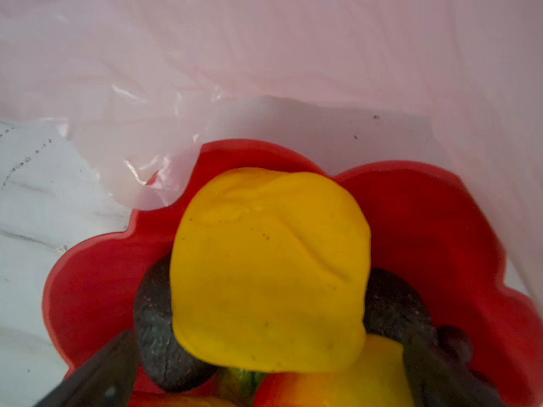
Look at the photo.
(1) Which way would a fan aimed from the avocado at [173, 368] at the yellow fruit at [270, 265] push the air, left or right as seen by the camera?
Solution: Right.
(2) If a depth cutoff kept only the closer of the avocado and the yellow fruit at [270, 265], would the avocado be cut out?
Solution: Yes.
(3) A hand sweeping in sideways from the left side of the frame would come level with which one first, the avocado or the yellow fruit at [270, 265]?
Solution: The avocado.
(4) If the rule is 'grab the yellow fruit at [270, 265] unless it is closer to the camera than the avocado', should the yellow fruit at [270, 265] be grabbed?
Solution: No.
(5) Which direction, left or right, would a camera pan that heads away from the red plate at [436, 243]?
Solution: Left.
